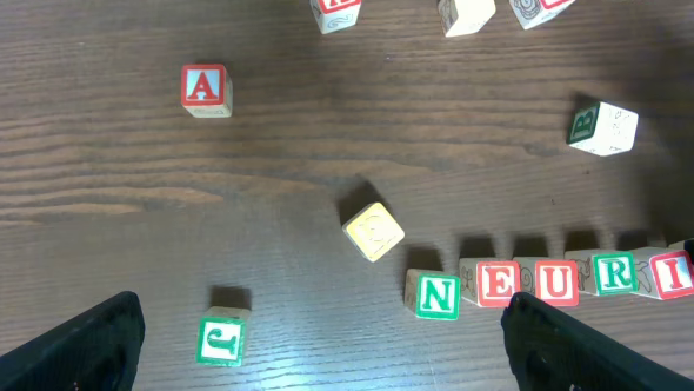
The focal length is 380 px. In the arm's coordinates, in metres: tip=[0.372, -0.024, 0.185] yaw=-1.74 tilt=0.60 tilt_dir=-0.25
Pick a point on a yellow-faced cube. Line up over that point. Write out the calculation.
Yellow-faced cube: at (373, 231)
Going straight down, the gripper lands at: (302, 262)
Gap right in the picture ≈ 0.047 m
Gap up in the picture ≈ 0.023 m
Picture right, in the arm's axes = (cos(yaw), sin(yaw)) = (cos(-1.74), sin(-1.74)) = (-0.168, -0.986)
Picture up, in the arm's axes = (-sin(yaw), cos(yaw)) = (0.986, -0.168)
Move = gap right × picture right + gap up × picture up = 0.047 × (-0.168, -0.986) + 0.023 × (0.986, -0.168) = (0.015, -0.050) m
New position = tip + move = (0.372, -0.024) + (0.015, -0.050) = (0.387, -0.074) m
Distance to move = √(0.015² + (-0.050)²) = 0.052 m
Lined up before the move (within 0.02 m)? 0.052 ≥ 0.02, so no
